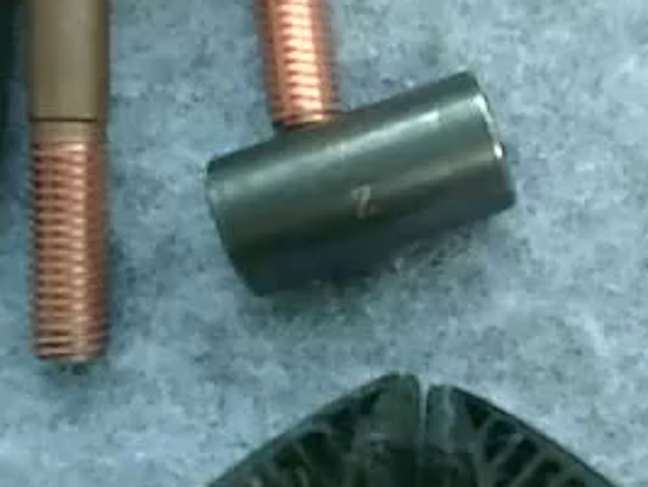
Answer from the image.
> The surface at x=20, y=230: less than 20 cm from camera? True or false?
true
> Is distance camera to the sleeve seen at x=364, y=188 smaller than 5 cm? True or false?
false
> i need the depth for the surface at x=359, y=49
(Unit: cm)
roughly 14.7 cm
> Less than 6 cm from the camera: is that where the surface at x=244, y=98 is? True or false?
false
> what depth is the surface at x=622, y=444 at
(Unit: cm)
roughly 13.4 cm
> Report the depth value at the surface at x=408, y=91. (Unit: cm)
roughly 13.5 cm
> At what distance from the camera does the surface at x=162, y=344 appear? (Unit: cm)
roughly 14.8 cm
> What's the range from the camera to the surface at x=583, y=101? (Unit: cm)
roughly 14.0 cm
